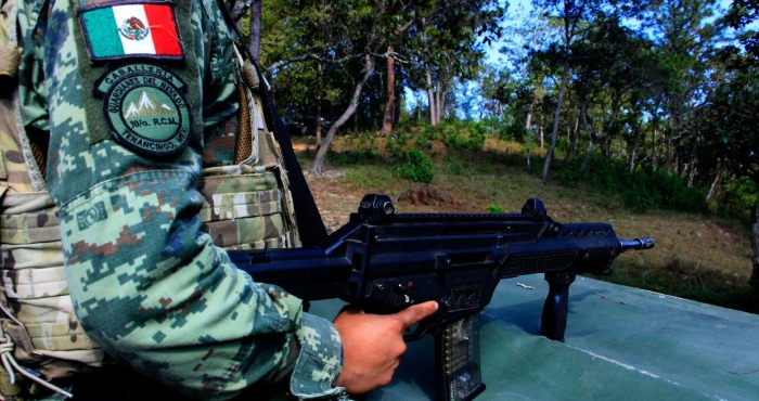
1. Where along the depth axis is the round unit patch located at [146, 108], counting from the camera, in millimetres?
532
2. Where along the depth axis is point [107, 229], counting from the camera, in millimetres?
526
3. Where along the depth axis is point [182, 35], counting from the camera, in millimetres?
544
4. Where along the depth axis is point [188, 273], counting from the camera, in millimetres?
533
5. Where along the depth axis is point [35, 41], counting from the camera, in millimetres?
543
